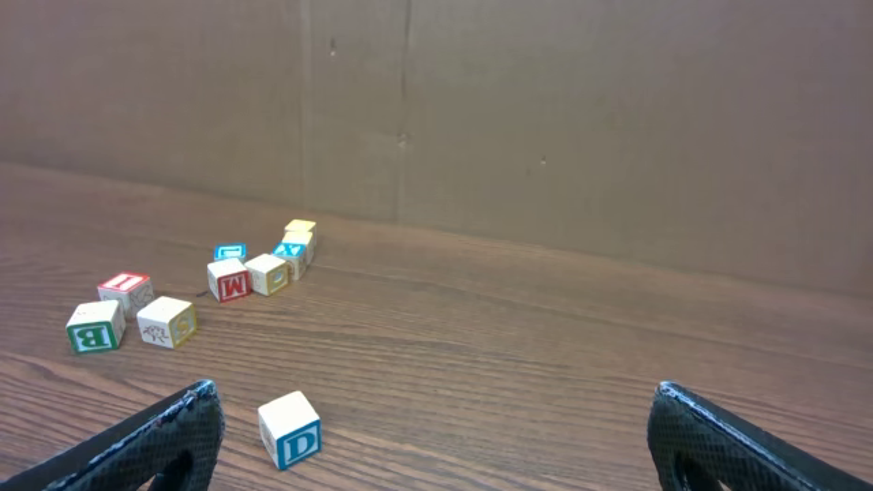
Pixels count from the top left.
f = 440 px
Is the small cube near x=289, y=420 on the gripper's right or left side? Left
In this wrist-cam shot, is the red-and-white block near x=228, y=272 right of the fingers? No
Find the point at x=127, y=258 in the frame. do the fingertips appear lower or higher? Lower
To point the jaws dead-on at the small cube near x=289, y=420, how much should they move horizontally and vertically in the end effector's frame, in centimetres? Left by 9.1 centimetres, down by 14.6 centimetres
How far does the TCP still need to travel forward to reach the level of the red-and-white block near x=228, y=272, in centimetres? About 30.8 centimetres
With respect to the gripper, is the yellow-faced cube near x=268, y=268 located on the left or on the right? Left
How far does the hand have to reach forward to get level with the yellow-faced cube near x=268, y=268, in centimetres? About 32.1 centimetres
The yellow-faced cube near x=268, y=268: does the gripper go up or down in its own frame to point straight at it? Down
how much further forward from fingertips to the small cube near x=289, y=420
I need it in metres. About 0.134 metres
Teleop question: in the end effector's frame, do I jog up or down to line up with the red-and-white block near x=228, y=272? Down
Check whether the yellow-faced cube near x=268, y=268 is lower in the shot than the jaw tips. No
